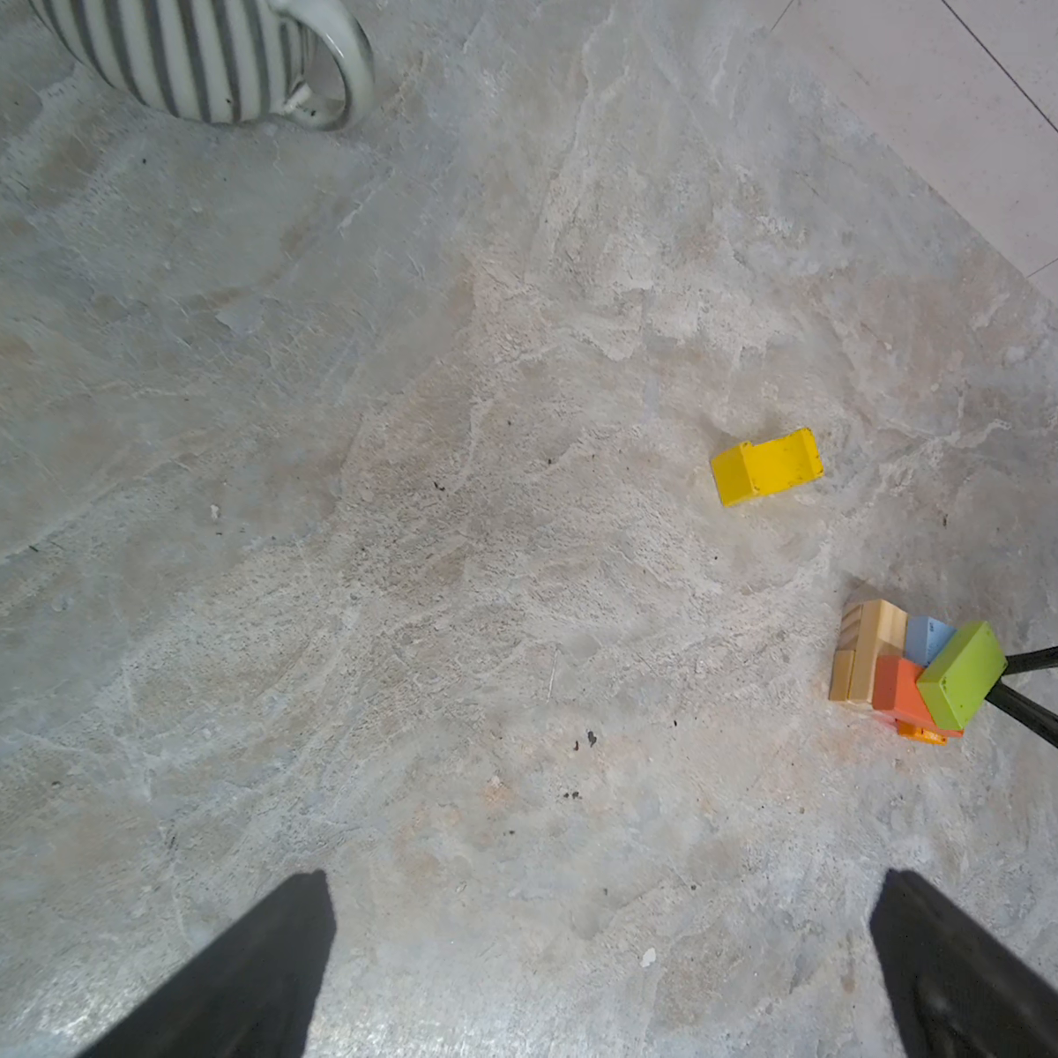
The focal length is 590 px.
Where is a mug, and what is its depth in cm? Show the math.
Position in the image: (212, 60)
Edge pixels: (86, 64), (372, 64)
Apparent span = 372 - 86 = 286 px
Actual span: about 10.0 cm
Depth = focal length * actual span / apparent span = 590 * 10.0 / 286 = 20.6 cm
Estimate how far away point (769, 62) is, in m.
0.43
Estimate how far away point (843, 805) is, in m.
0.36
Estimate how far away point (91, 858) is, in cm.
20.5
